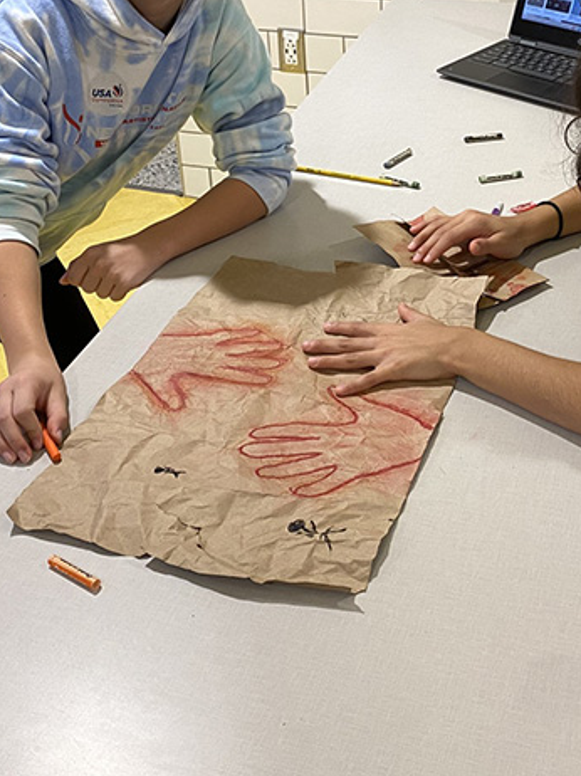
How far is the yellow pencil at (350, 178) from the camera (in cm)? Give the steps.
Edge pixels: (296, 168), (420, 187)
Actual span across the view ~ 16.6 cm
Span in the image = sqrt((420 - 296)**2 + (187 - 168)**2) = 125 px
Focal length ~ 1090 px
Depth = focal length * actual span / span in the image = 1090 * 16.6 / 125 = 144.8 cm
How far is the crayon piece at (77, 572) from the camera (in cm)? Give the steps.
Edge pixels: (48, 558), (101, 589)
Actual span across the view ~ 4.7 cm
Span in the image = sqrt((101 - 48)**2 + (589 - 558)**2) = 61 px
Depth = focal length * actual span / span in the image = 1090 * 4.7 / 61 = 84.0 cm
